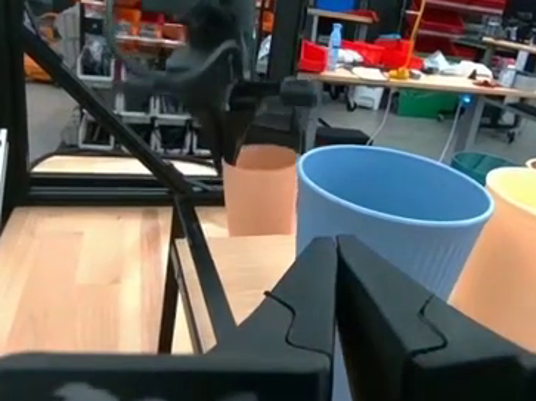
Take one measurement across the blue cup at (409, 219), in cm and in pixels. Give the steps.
Actual size ≈ 6.8 cm
Opposite edges: (298, 183), (474, 241)
Size in the image = sqrt((474 - 298)^2 + (241 - 183)^2) = 185 px
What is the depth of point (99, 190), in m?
0.665
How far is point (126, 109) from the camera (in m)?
2.232
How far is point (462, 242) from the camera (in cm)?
16.9
